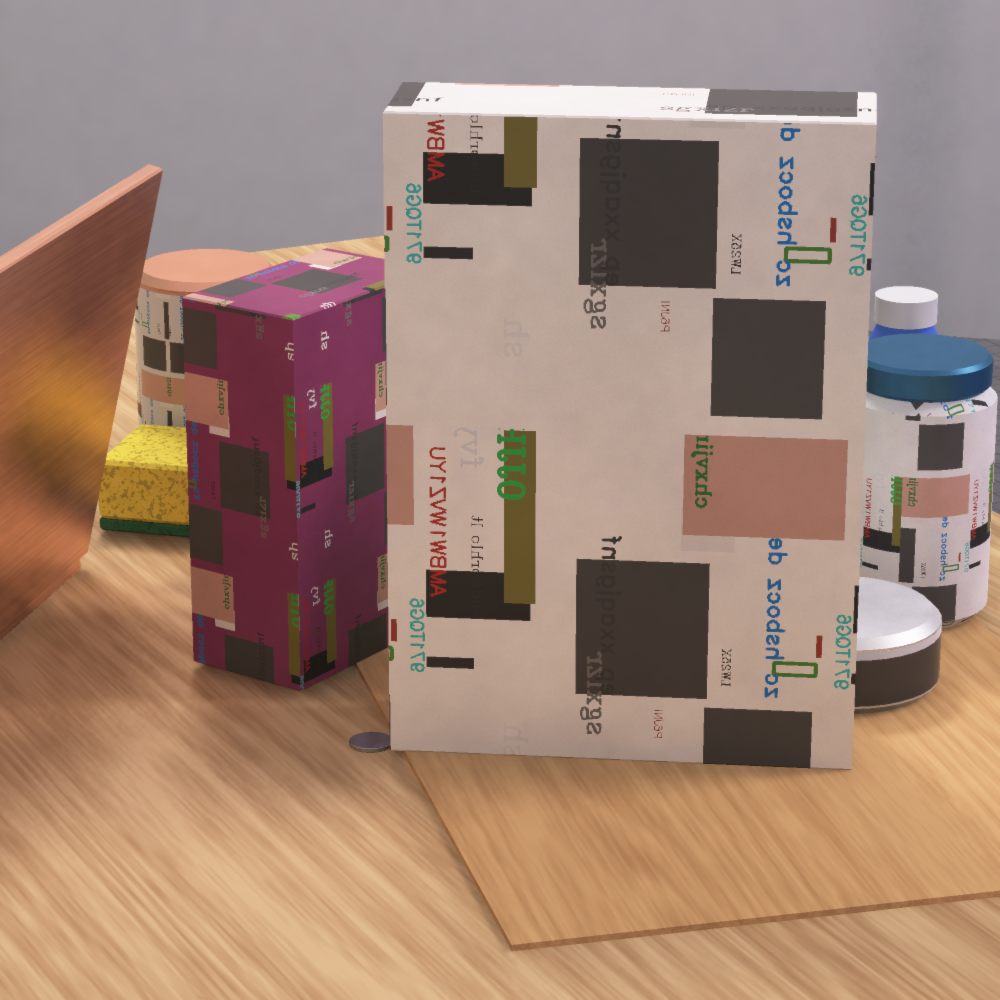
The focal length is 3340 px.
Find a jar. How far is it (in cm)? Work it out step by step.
Location: (929, 469)
Opposite edges: (924, 595), (934, 334)
Size in pixels = √((934 − 924)² + (595 − 334)²) = 261 px
Actual size ≈ 12.0 cm
Depth = focal length × actual size / size in pixels = 3340 × 12.0 / 261 = 153.6 cm
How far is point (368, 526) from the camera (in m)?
1.480
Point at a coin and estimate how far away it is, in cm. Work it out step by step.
Location: (370, 742)
Opposite edges: (349, 742), (389, 742)
Size in pixels = 389 − 349 = 40 px
Actual size ≈ 1.7 cm
Depth = focal length × actual size / size in pixels = 3340 × 1.7 / 40 = 141.9 cm
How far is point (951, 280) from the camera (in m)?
4.138
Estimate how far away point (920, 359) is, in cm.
150.7
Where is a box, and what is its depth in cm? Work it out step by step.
Location: (626, 420)
Opposite edges: (615, 759), (630, 87)
Size in pixels = √((630 − 615)² + (759 − 87)²) = 672 px
Actual size ≈ 27.8 cm
Depth = focal length × actual size / size in pixels = 3340 × 27.8 / 672 = 138.2 cm
